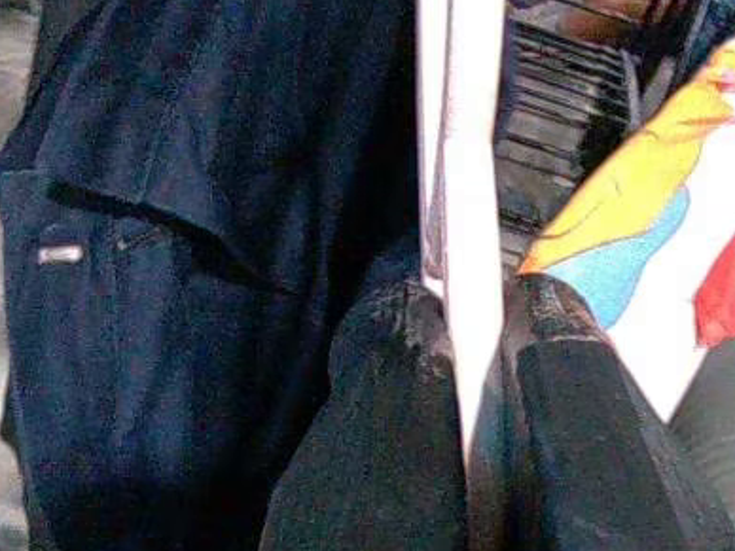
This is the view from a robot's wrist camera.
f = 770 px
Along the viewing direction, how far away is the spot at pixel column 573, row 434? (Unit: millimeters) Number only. 63
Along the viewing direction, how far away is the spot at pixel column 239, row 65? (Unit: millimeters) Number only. 230
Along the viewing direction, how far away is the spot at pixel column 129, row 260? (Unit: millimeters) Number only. 242
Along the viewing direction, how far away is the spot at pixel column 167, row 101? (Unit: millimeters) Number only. 225
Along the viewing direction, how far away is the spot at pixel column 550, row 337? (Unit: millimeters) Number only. 73
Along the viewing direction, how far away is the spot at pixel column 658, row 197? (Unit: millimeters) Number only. 396
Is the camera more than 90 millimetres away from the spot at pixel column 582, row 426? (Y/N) N
